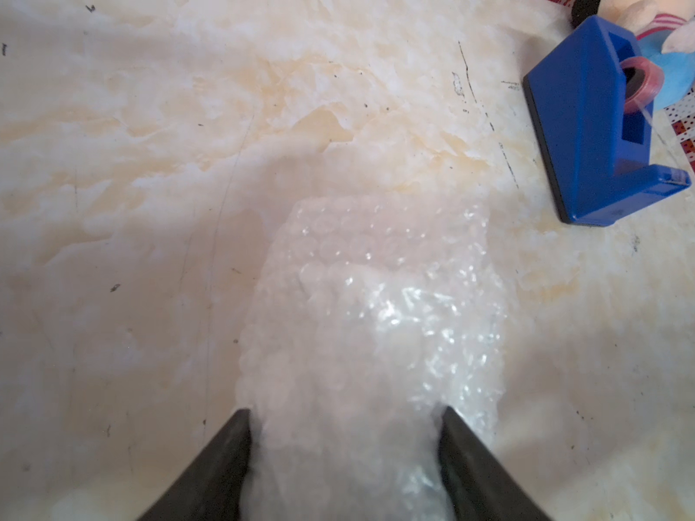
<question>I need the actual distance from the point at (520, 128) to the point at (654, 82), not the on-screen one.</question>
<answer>89 millimeters.</answer>
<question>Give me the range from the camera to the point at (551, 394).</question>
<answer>201 millimeters.</answer>
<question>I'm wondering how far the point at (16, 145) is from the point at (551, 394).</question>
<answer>321 millimeters.</answer>
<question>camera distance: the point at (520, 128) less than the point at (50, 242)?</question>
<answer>No.</answer>
